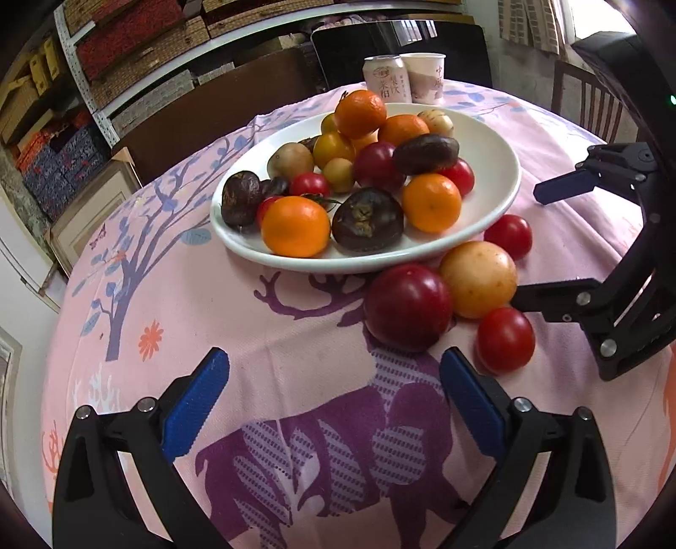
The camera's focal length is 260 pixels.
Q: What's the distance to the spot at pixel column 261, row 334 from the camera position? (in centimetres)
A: Depth: 14.4 centimetres.
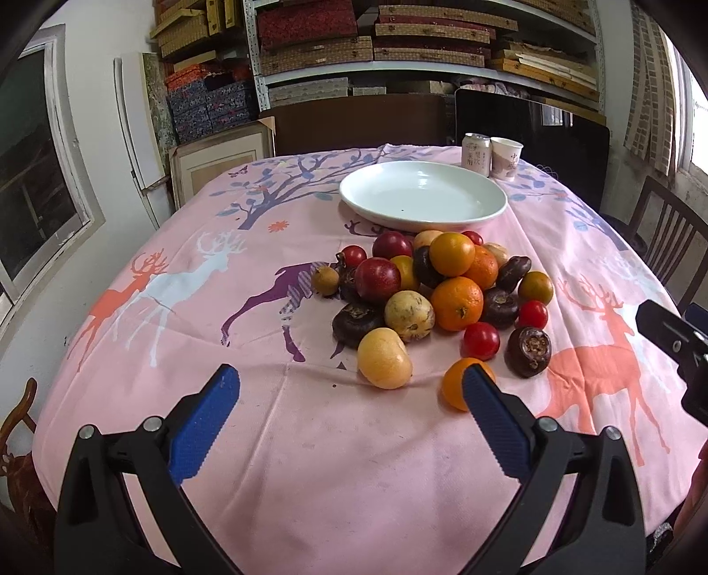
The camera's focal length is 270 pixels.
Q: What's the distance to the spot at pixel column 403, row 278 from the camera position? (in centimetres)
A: Depth: 24.3 centimetres.
